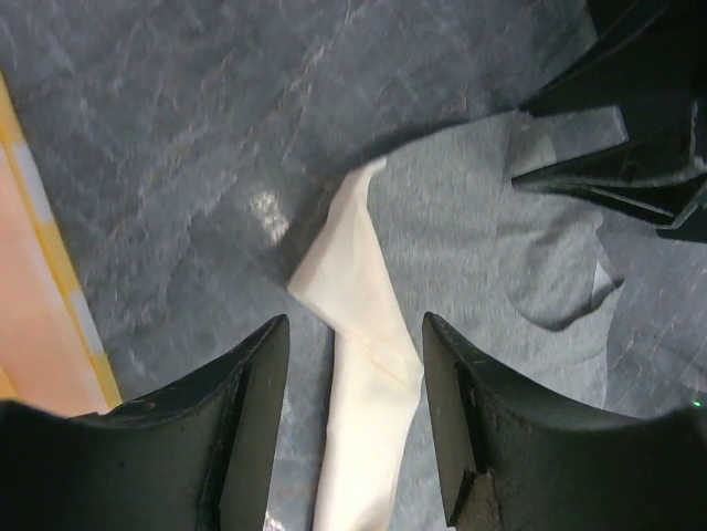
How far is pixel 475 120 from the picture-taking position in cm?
23.6

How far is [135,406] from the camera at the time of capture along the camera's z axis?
0.241ft

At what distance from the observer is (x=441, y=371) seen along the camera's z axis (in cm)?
11.3

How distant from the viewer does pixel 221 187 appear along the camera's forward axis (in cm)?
17.8

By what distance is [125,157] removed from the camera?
0.520 feet

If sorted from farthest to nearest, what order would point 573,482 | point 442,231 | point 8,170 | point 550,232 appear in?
1. point 550,232
2. point 442,231
3. point 8,170
4. point 573,482

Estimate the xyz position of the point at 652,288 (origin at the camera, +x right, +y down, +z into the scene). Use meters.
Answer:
(0.246, 0.017, 0.361)

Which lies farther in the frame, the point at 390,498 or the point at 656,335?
the point at 656,335

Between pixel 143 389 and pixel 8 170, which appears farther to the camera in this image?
pixel 143 389

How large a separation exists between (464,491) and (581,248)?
25.9cm

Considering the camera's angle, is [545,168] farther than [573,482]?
Yes

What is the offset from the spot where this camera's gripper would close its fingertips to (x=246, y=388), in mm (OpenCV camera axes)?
(-22, 7, -57)

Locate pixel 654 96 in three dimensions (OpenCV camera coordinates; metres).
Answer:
(0.141, -0.082, 0.206)

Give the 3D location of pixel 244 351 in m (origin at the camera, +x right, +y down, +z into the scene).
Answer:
(-0.029, 0.021, 0.107)

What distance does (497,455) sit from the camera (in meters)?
0.068

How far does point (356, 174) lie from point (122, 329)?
4.56 inches

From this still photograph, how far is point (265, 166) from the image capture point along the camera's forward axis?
185 millimetres

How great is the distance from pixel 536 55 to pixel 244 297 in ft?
0.697

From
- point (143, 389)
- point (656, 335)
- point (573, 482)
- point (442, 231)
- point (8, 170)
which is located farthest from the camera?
point (656, 335)

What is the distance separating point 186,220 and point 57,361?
0.069 meters

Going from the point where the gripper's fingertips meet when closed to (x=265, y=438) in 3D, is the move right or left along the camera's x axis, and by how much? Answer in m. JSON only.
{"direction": "left", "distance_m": 0.023}

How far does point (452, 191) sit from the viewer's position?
237 mm

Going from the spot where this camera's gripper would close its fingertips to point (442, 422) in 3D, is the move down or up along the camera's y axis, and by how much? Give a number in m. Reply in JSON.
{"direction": "down", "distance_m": 0.021}

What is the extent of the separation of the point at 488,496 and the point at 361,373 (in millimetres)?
152

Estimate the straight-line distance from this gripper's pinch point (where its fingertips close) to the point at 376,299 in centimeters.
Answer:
6.9

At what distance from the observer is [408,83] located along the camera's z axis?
0.211 metres

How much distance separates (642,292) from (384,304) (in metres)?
0.257
